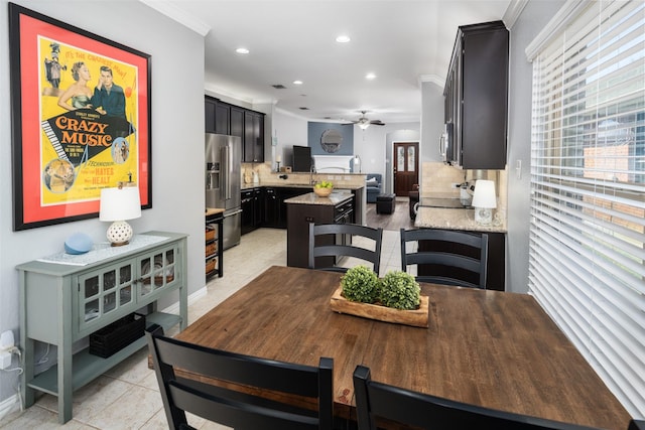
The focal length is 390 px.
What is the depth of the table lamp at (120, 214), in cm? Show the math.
Edges: (120, 185), (120, 245)
Real size ≈ 37.8 cm
Size in the image = 245 − 185 = 60 px
Depth = focal length × real size / size in the image = 390 × 37.8 / 60 = 245.7 cm
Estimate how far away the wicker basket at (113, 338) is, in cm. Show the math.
Edges: (88, 351), (146, 321)
Real size ≈ 39.8 cm
Size in the image = √((146 − 88)² + (351 − 321)²) = 65 px
Depth = focal length × real size / size in the image = 390 × 39.8 / 65 = 238.8 cm
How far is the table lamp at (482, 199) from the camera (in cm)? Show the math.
Edges: (484, 179), (484, 224)
Real size ≈ 36.5 cm
Size in the image = 224 − 179 = 45 px
Depth = focal length × real size / size in the image = 390 × 36.5 / 45 = 316.3 cm
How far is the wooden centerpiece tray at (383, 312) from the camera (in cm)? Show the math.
Edges: (329, 302), (429, 312)
Real size ≈ 35.7 cm
Size in the image = √((429 − 329)² + (312 − 302)²) = 100 px
Depth = focal length × real size / size in the image = 390 × 35.7 / 100 = 139.2 cm
